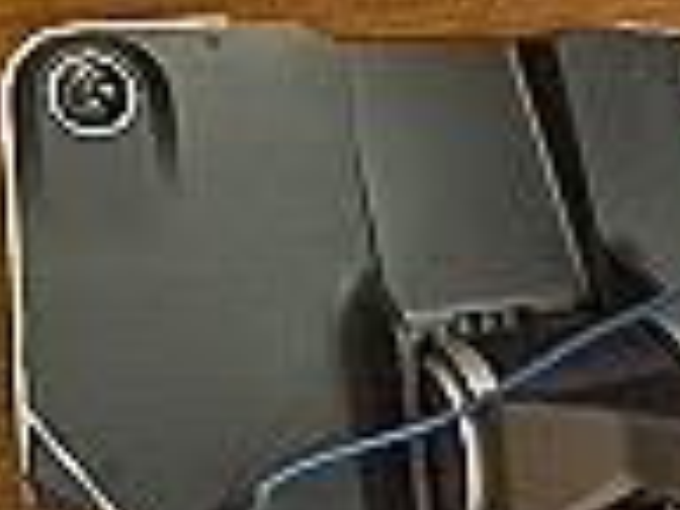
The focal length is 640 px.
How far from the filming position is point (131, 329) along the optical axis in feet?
1.314

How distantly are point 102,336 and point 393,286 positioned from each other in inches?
7.76

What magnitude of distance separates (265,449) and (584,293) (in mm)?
292

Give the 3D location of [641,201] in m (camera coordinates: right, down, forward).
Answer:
(0.250, -0.044, 0.525)

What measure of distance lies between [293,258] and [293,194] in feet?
0.146

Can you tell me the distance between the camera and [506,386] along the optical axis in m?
0.334

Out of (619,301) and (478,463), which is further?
(619,301)

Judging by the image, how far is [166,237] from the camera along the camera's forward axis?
16.31 inches

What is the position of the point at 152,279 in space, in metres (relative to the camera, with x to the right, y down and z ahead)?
(-0.118, 0.015, 0.408)

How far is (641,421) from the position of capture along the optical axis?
0.262 m

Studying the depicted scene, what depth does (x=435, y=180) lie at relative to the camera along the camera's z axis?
50.2 centimetres

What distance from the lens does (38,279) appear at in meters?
0.393

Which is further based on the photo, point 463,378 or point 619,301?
point 619,301

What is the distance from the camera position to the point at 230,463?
39.5 cm

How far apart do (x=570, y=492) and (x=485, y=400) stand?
0.059 m

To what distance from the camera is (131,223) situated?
0.410 meters

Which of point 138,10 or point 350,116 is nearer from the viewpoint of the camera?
point 350,116

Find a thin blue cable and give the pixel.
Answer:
[648,308]
